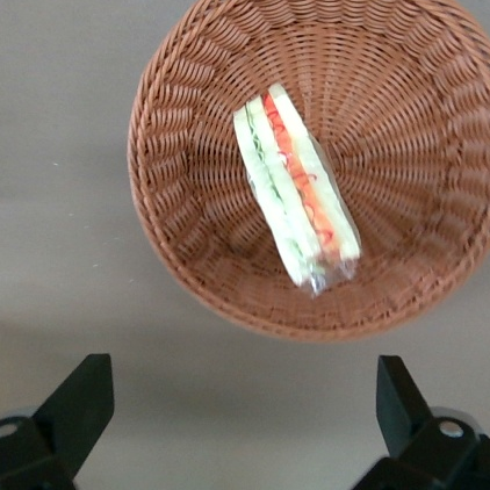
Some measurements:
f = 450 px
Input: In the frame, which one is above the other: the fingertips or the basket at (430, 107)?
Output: the basket at (430, 107)
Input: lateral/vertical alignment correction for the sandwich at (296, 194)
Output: 2.3 cm right; 4.4 cm up
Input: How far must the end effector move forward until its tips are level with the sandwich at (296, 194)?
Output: about 14.5 cm
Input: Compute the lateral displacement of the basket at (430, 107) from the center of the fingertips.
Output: 13.3 cm right
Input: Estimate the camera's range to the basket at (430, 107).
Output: about 36.4 cm
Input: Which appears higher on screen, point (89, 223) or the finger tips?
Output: point (89, 223)
